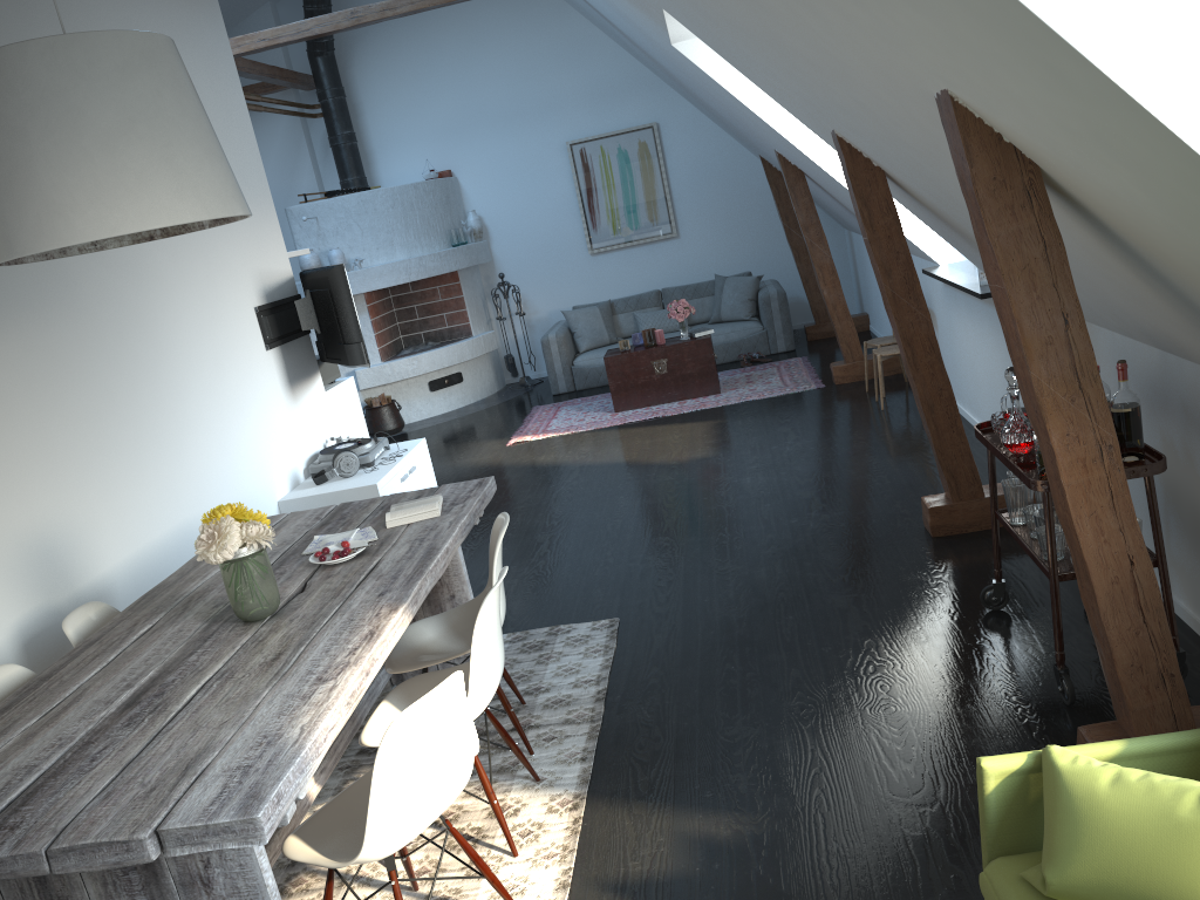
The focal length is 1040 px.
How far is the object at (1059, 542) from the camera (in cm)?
331.3
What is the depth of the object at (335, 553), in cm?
360.6
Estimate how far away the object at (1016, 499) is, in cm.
364.8
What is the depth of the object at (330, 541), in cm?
382.1
